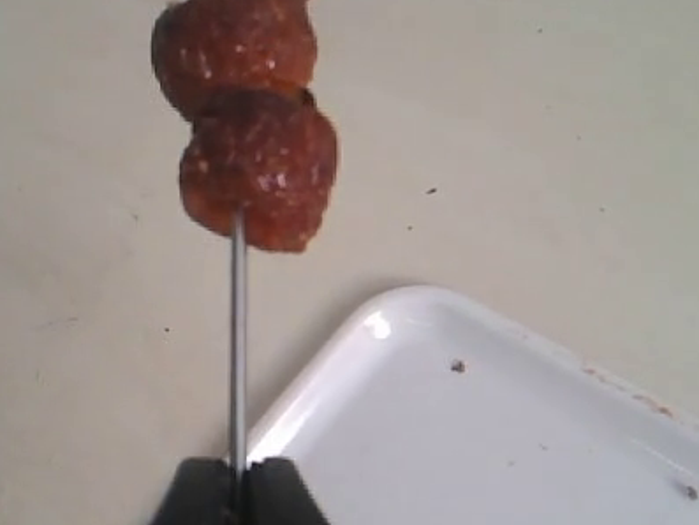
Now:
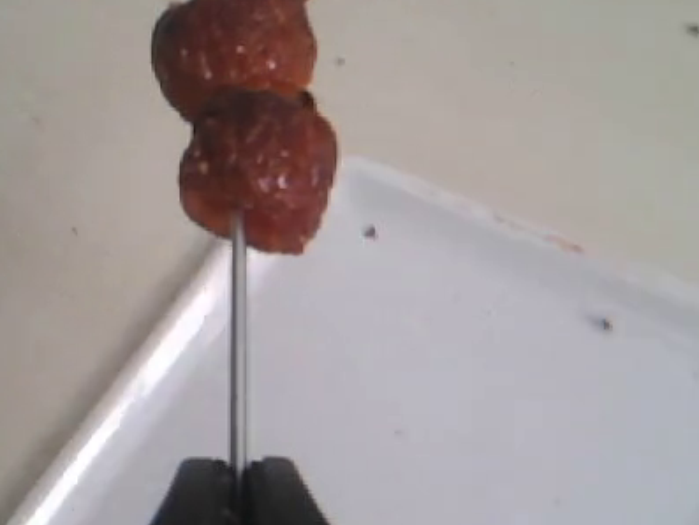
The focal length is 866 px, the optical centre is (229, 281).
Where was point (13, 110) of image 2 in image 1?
[114, 205]
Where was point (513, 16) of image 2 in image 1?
[608, 167]
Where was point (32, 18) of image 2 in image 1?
[138, 119]
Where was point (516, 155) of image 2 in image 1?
[606, 307]
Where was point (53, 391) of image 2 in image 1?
[135, 489]
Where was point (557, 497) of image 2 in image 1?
out of view
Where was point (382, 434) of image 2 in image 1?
out of view
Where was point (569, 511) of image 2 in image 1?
out of view
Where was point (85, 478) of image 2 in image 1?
out of view
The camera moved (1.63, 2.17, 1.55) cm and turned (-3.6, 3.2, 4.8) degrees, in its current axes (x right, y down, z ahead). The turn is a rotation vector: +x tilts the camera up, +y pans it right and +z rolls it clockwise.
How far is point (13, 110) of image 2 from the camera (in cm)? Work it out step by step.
Same point in image 1: (114, 205)
Lens distortion: small
With the camera's turn undone = (114, 205) rotated by (3.6, -3.2, -4.8) degrees = (55, 161)
Shift in y = 161 - 110 = 51 px
Pixels from centre = 161 - 281 = -120 px
Depth = (focal length × move down - pixels from centre × move ahead) / shift = (866 × 2.17 - (-120) × 1.55) / 51 = (1879.22 - (-186)) / 51 = 2065.22 / 51 = 40.5 cm
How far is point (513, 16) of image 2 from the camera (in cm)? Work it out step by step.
Same point in image 1: (608, 167)
Lens distortion: small
With the camera's turn undone = (608, 167) rotated by (3.6, -3.2, -4.8) degrees = (543, 85)
Shift in y = 85 - 16 = 69 px
Pixels from centre = 85 - 281 = -196 px
Depth = (focal length × move down - pixels from centre × move ahead) / shift = (866 × 2.17 - (-196) × 1.55) / 69 = (1879.22 - (-303.8)) / 69 = 2183.02 / 69 = 31.6 cm
